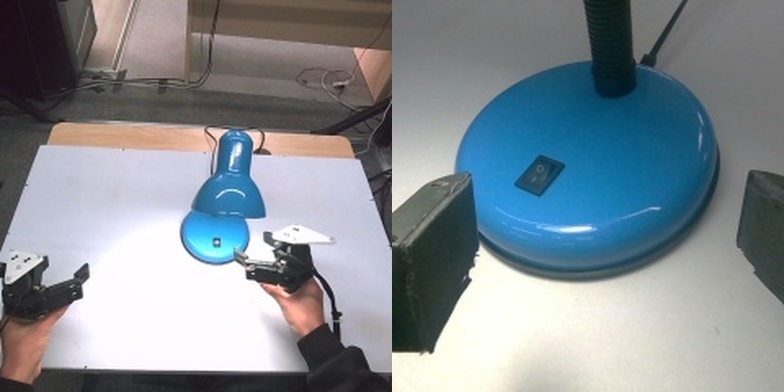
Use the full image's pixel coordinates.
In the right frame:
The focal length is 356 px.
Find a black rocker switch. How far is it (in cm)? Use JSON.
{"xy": [539, 173], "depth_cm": 16.8}
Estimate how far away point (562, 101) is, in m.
0.197
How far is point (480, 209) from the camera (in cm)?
16.6
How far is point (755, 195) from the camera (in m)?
0.092
